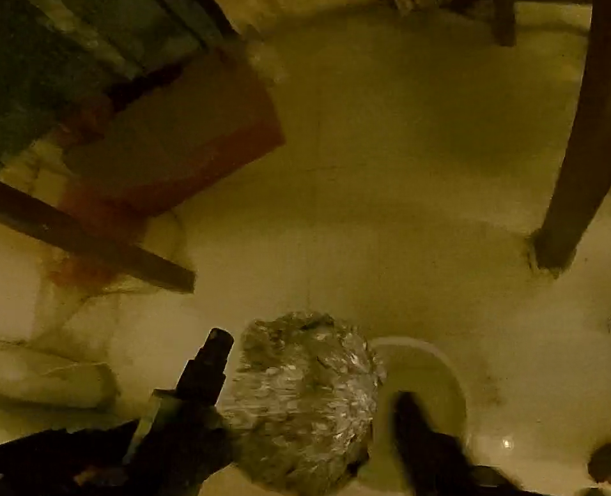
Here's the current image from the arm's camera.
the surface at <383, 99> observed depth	728 mm
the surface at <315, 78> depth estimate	820 mm
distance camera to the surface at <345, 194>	680 mm
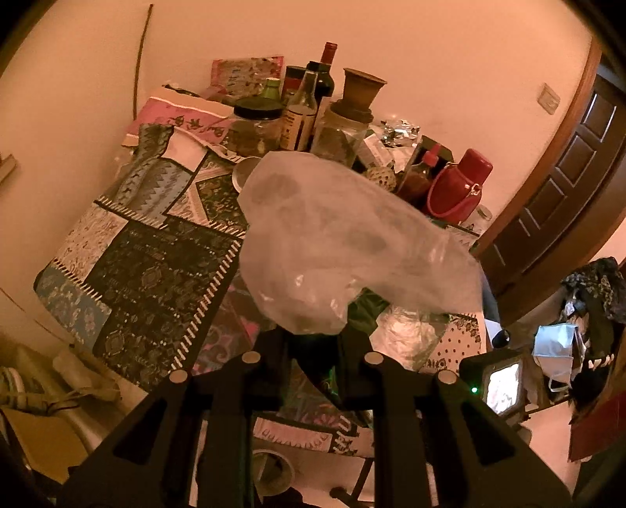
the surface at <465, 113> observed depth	510 mm
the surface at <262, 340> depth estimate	92 mm
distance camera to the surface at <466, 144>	579 mm
